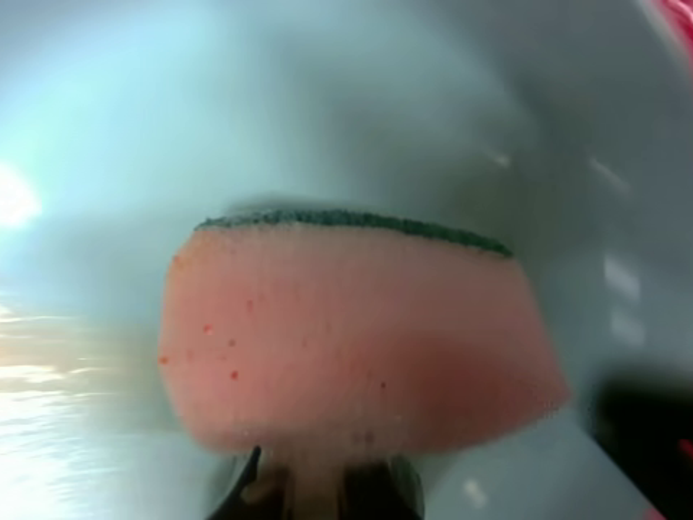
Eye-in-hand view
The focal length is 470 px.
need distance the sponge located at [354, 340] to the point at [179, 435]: 0.04 m.
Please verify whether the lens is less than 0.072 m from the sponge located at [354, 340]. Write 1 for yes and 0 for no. 0
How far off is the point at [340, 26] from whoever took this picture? 0.09 m.
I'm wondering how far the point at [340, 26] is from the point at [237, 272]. 0.05 m.
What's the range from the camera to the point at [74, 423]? 0.10 m.
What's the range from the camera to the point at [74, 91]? 0.08 m.
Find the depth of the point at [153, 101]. 0.09 m.
